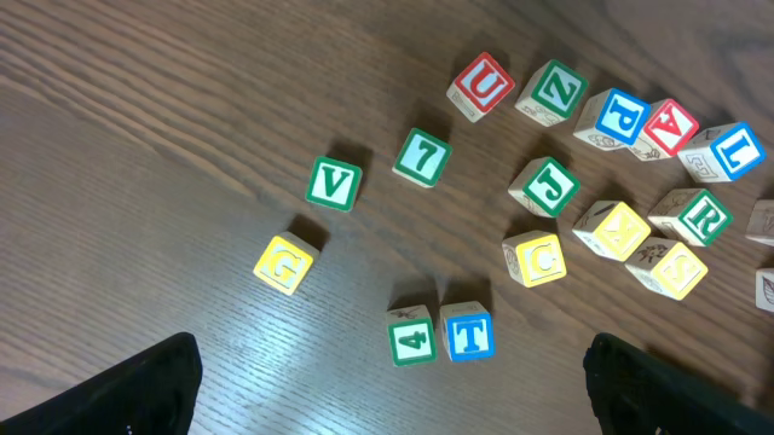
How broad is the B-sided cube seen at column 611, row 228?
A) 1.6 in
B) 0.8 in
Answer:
A) 1.6 in
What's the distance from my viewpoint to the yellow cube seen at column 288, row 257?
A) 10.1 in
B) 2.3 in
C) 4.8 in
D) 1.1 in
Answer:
A) 10.1 in
